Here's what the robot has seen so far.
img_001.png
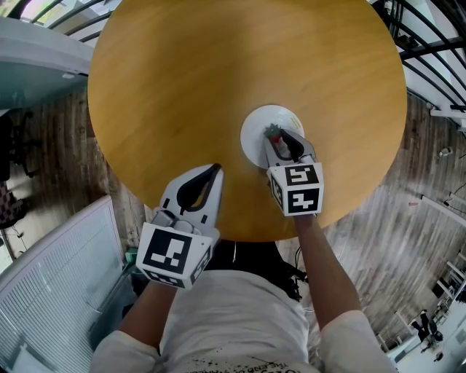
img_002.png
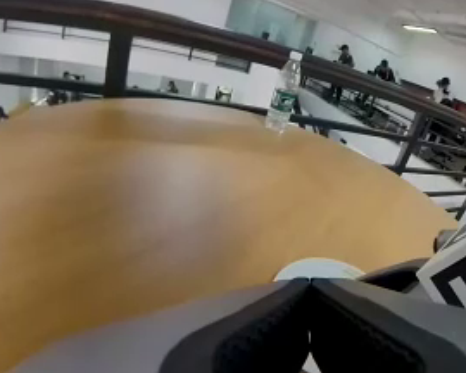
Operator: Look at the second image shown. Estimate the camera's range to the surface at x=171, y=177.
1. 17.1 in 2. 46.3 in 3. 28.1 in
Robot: 1.
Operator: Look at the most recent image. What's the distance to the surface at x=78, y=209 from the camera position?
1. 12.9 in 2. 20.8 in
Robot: 1.
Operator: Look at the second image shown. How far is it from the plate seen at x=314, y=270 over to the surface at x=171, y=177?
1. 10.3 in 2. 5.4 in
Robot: 1.
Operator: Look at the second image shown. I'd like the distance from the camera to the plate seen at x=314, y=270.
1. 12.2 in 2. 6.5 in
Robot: 1.
